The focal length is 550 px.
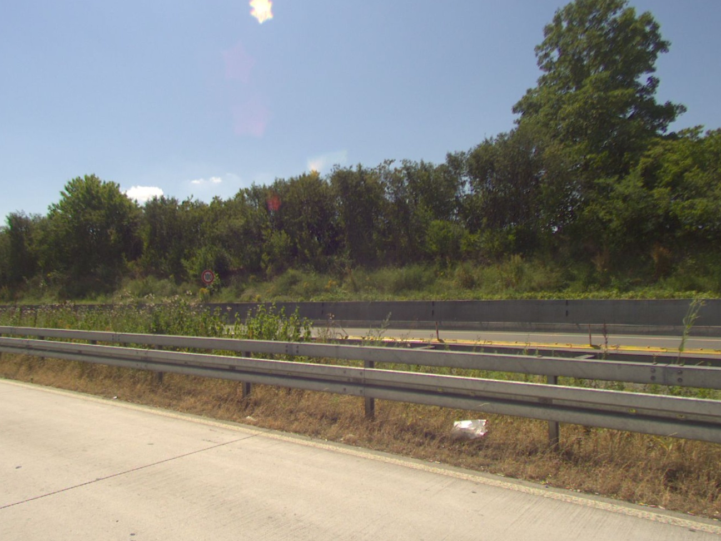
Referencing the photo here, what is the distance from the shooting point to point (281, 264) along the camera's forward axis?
29538mm

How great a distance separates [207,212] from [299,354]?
28.6 metres

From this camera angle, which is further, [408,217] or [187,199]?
[187,199]

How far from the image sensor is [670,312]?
1825cm

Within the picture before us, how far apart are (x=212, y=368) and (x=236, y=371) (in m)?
0.46

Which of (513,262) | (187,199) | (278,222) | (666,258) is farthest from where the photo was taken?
(187,199)

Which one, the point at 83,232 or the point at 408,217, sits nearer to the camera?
the point at 408,217

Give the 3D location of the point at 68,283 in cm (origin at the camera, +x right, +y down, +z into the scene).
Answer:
(-2161, 93, 3879)

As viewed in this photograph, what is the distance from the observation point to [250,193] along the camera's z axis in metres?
32.7

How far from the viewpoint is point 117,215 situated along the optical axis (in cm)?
4027

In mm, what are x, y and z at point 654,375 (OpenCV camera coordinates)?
(2346, 825, 4779)

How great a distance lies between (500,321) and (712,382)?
53.4ft

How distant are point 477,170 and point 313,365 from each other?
19445mm

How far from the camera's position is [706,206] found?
18627mm

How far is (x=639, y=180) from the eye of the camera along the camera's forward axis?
21.1 meters

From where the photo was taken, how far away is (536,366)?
530cm

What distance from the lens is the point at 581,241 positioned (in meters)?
22.7

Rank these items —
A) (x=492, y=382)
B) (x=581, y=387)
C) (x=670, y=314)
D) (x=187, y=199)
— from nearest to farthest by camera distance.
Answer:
(x=581, y=387) < (x=492, y=382) < (x=670, y=314) < (x=187, y=199)

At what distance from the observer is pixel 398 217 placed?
26.6 metres

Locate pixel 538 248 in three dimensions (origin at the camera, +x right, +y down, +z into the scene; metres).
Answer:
(7.02, -0.82, 23.21)

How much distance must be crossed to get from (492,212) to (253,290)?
12.2 m

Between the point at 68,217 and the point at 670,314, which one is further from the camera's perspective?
the point at 68,217

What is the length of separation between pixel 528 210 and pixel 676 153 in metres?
5.91
